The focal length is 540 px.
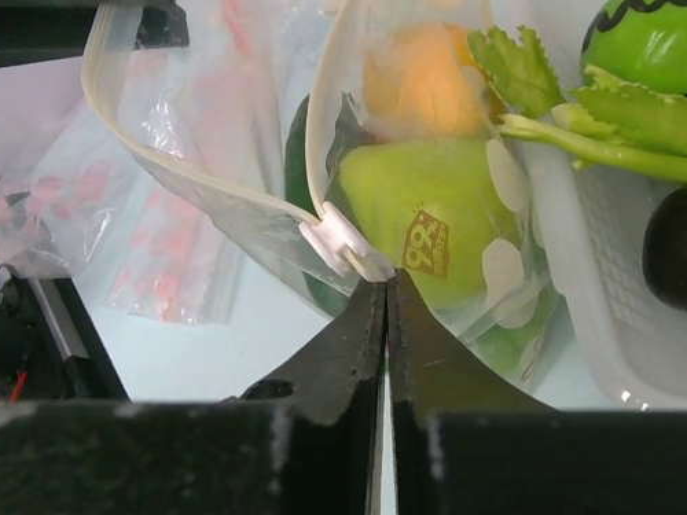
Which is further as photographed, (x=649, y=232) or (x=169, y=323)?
(x=169, y=323)

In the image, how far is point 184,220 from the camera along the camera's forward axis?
55.2 centimetres

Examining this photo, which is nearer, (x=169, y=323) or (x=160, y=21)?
(x=160, y=21)

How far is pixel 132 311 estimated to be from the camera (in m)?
0.532

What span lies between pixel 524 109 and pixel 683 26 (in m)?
0.076

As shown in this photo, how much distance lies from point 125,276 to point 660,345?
19.52 inches

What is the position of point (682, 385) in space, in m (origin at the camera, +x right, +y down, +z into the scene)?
(0.142, 0.053, 0.207)

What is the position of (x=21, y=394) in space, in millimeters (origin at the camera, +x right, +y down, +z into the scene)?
(-319, 137, 543)

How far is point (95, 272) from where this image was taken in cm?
58.2

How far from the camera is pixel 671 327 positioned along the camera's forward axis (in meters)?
0.247

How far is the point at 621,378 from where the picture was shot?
0.618 ft

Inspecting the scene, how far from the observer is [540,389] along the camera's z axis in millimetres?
293

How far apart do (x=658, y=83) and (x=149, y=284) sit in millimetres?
465

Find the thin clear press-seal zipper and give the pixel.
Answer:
(146, 150)

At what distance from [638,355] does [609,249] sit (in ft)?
0.192

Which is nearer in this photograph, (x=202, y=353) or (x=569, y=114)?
(x=569, y=114)

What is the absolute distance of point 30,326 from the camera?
569mm

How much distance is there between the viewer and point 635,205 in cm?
27.9
